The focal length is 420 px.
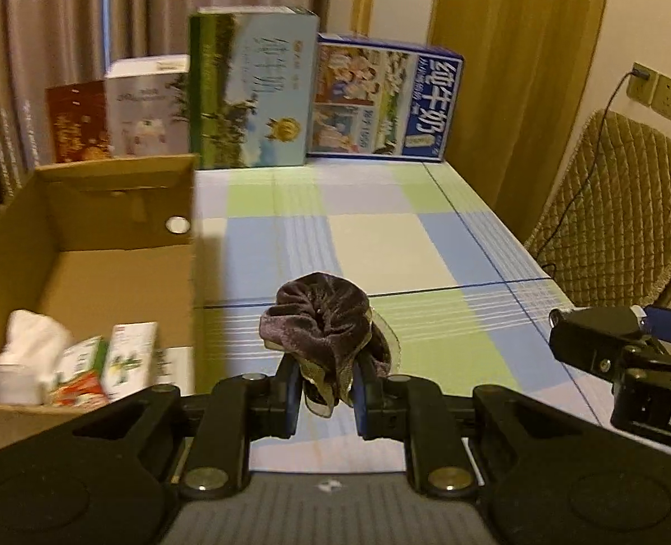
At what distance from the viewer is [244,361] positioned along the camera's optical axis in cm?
40.3

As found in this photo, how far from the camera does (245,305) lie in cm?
46.1

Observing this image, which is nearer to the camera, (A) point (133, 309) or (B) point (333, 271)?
(A) point (133, 309)

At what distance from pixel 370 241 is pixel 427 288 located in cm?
11.3

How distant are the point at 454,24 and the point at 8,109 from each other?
1.573 meters

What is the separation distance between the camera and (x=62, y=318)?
0.396 m

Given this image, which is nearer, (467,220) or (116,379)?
(116,379)

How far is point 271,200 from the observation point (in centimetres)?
63.8

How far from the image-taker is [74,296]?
425 mm

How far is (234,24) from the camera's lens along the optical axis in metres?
0.534

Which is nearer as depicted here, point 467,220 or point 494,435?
point 494,435

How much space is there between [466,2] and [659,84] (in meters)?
0.499

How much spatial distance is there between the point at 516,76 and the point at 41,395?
3.440 ft

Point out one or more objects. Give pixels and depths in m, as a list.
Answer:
- tabletop [385,244]: 0.581 m
- dark purple scrunchie [319,324]: 0.148 m

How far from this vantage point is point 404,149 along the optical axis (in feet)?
2.577

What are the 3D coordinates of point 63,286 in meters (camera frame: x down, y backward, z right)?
(0.020, -0.433, -0.331)

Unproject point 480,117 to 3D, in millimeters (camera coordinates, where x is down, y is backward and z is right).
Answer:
(-359, -889, 340)

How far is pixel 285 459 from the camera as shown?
32.5 cm
